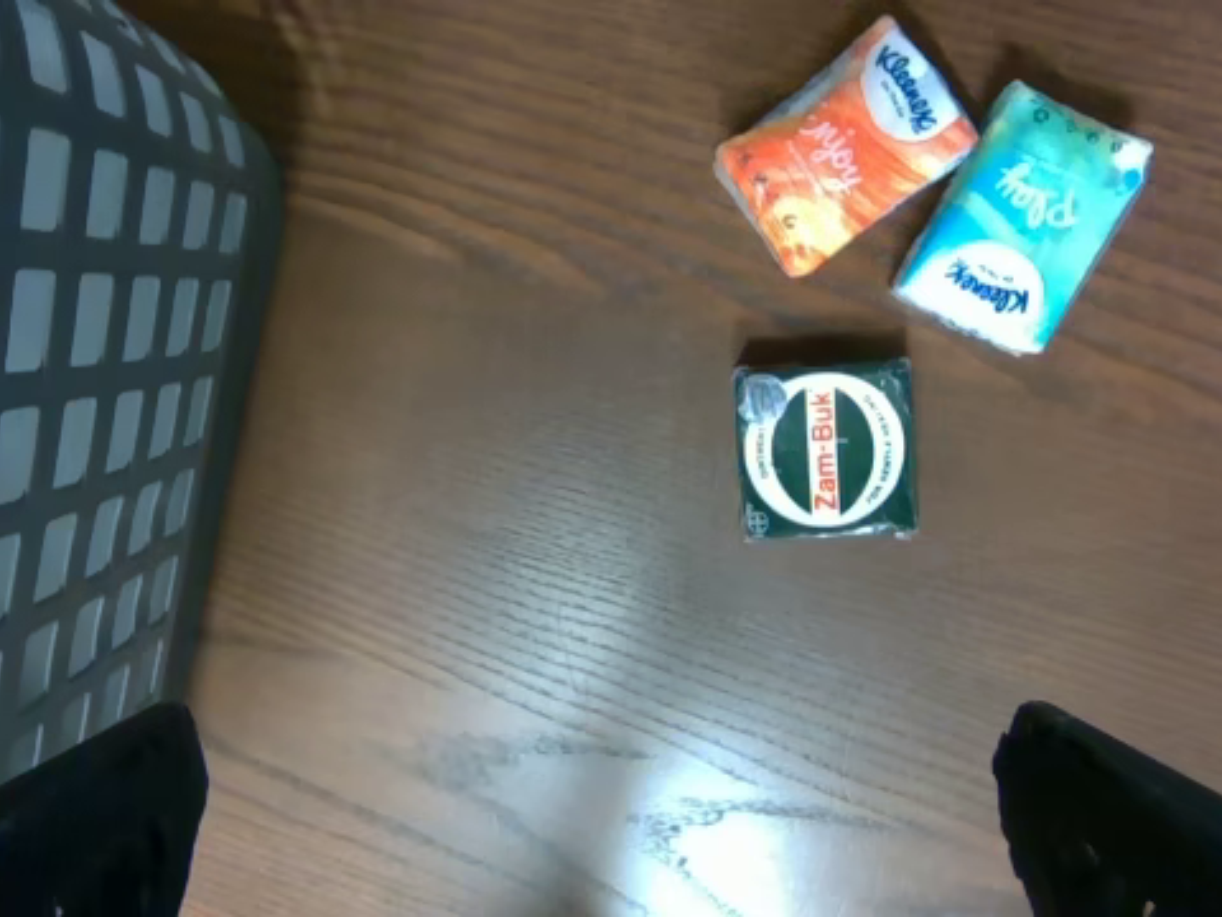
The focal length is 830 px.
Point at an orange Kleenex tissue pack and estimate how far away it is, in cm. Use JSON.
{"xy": [871, 131], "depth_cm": 27.0}
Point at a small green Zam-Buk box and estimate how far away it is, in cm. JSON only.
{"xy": [826, 419], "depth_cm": 29.2}
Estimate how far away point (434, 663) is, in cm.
36.1
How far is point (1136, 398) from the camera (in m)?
0.297
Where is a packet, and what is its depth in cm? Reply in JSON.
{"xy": [1019, 233], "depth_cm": 26.7}
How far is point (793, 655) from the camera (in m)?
0.332
